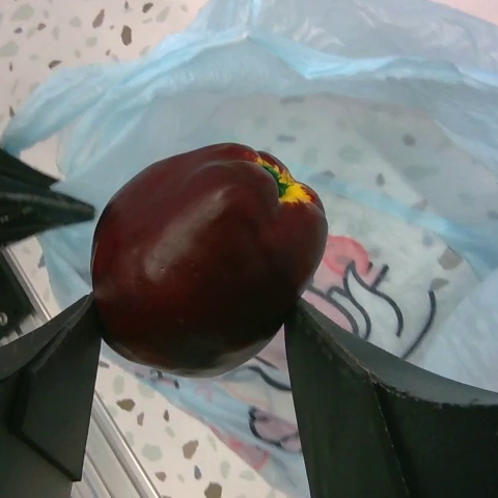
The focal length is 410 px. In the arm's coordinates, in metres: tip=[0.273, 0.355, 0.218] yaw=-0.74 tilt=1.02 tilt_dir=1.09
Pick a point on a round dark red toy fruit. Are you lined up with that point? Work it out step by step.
Round dark red toy fruit: pixel (206, 254)
Going straight down, the gripper lands at: (194, 304)
Error right in the image ≈ 0.018 m
Error up in the image ≈ 0.015 m
Image right, in the arm's axes = (cos(yaw), sin(yaw)) = (cos(-0.74), sin(-0.74)) = (0.738, -0.674)
Image up, in the arm's axes = (-sin(yaw), cos(yaw)) = (0.674, 0.738)
Move = error right × image right + error up × image up = 0.018 × (0.738, -0.674) + 0.015 × (0.674, 0.738) = (0.023, -0.001) m
Target = tip + move = (0.273, 0.355) + (0.023, -0.001) = (0.296, 0.354) m
Length of the move = √(0.023² + (-0.001)²) = 0.023 m
Lined up (within 0.02 m)? 0.023 ≥ 0.02, so no
